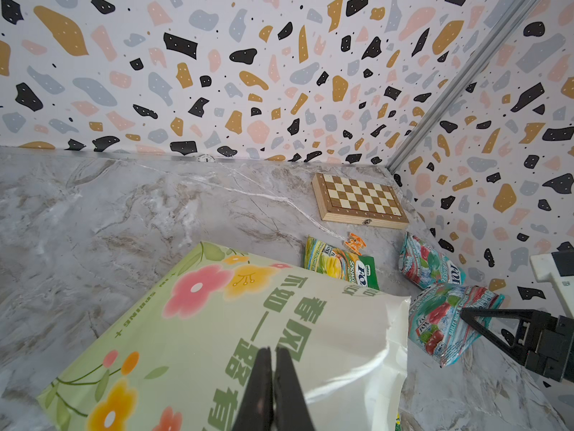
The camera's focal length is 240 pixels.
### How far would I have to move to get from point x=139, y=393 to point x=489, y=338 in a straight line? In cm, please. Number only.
41.7

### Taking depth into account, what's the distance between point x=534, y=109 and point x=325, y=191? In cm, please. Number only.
47.9

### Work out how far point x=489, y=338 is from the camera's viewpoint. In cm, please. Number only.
33.2

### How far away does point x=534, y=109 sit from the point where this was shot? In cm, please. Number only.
56.5

